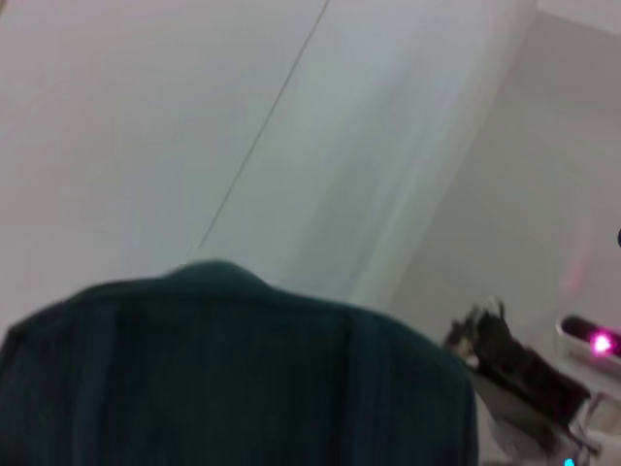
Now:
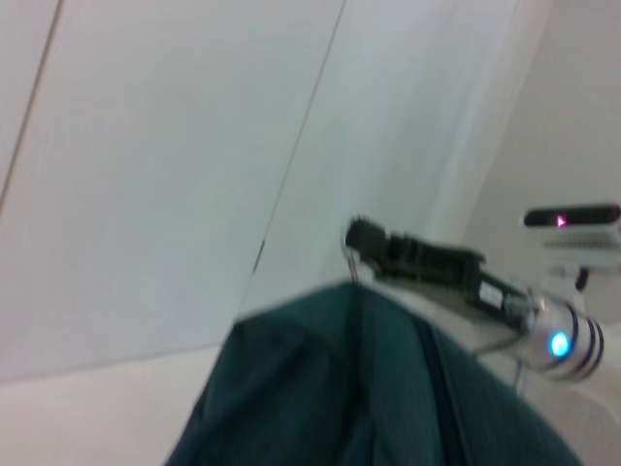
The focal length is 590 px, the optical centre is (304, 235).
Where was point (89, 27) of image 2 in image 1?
[28, 30]
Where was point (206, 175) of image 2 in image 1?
[131, 202]
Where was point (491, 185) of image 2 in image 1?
[417, 259]
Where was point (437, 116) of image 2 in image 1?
[373, 184]
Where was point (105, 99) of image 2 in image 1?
[32, 106]
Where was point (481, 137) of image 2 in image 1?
[413, 211]
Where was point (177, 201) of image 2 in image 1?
[95, 225]
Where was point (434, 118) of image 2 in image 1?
[370, 185]
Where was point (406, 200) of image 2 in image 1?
[334, 260]
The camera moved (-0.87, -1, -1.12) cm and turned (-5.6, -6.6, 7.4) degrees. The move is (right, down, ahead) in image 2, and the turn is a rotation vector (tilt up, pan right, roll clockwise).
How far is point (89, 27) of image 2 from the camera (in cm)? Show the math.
In image 1: (28, 30)
Lens distortion: small
Without the rotation = (28, 30) rotated by (5.6, 6.6, -7.4) degrees = (72, 8)
Disparity in y = 8 - 27 = -19 px
Pixels from centre = 8 - 235 = -227 px
Depth = (focal length × move down - pixels from centre × move ahead) / disparity = (590 × (-1) - (-227) × (-1.12)) / (-19) = (-590 - 254.24) / (-19) = -844.24 / (-19) = 44.4 cm
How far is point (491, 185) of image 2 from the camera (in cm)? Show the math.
In image 1: (417, 259)
Lens distortion: small
Without the rotation = (417, 259) rotated by (5.6, 6.6, -7.4) degrees = (488, 182)
Disparity in x = 488 - 491 = -3 px, too small to triangulate
Depth ≈ 162.7 cm
